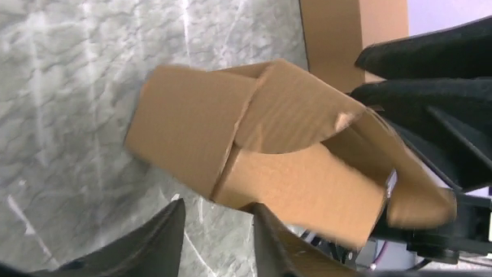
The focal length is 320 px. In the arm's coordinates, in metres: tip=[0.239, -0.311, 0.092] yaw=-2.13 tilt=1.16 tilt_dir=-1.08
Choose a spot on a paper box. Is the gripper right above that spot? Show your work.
Paper box: at (263, 134)
Going straight down, the gripper lands at: (218, 208)
Gap right in the picture: about 0.000 m
Gap up in the picture: about 0.033 m
Picture right, in the arm's axes = (cos(yaw), sin(yaw)) = (cos(-2.13), sin(-2.13)) = (-0.531, -0.848)
Picture up, in the arm's axes = (-sin(yaw), cos(yaw)) = (0.848, -0.531)
Move = gap right * picture right + gap up * picture up = 0.000 * (-0.531, -0.848) + 0.033 * (0.848, -0.531) = (0.028, -0.018) m
Target = tip + move = (0.239, -0.311) + (0.028, -0.018) = (0.267, -0.329) m
Length of the move = sqrt(0.028^2 + (-0.018)^2) = 0.033 m
Lined up (within 0.02 m)? 0.033 >= 0.02, so no
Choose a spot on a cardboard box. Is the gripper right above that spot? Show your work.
Cardboard box: at (351, 11)
Going straight down, the gripper lands at: (218, 208)
Gap right in the picture: about 0.201 m
Gap up in the picture: about 0.184 m
Picture right, in the arm's axes = (cos(yaw), sin(yaw)) = (cos(-2.13), sin(-2.13)) = (-0.531, -0.848)
Picture up, in the arm's axes = (-sin(yaw), cos(yaw)) = (0.848, -0.531)
Move = gap right * picture right + gap up * picture up = 0.201 * (-0.531, -0.848) + 0.184 * (0.848, -0.531) = (0.049, -0.268) m
Target = tip + move = (0.239, -0.311) + (0.049, -0.268) = (0.288, -0.579) m
Length of the move = sqrt(0.049^2 + (-0.268)^2) = 0.272 m
Lined up (within 0.02 m)? 0.272 >= 0.02, so no
